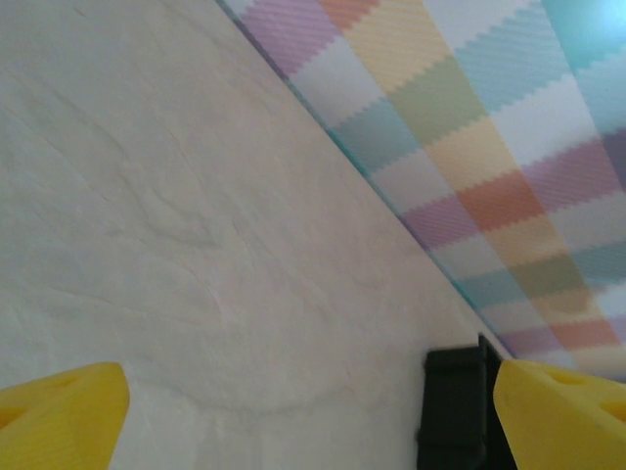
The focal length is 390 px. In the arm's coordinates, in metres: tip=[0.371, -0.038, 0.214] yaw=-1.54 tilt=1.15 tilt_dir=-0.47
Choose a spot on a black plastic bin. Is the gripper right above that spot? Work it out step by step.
Black plastic bin: pixel (460, 435)
Going straight down, the gripper lands at: (52, 412)
Error right in the image ≈ 0.370 m
Error up in the image ≈ -0.014 m
Image right, in the arm's axes = (cos(yaw), sin(yaw)) = (cos(-1.54), sin(-1.54)) = (0.031, -1.000)
Image up, in the arm's axes = (-sin(yaw), cos(yaw)) = (1.000, 0.031)
Move = error right × image right + error up × image up = 0.370 × (0.031, -1.000) + (-0.014) × (1.000, 0.031) = (-0.003, -0.370) m
New position = tip + move = (0.371, -0.038) + (-0.003, -0.370) = (0.368, -0.408) m
Length of the move = √((-0.003)² + (-0.370)²) = 0.370 m
Lined up (within 0.02 m)? 0.370 ≥ 0.02, so no
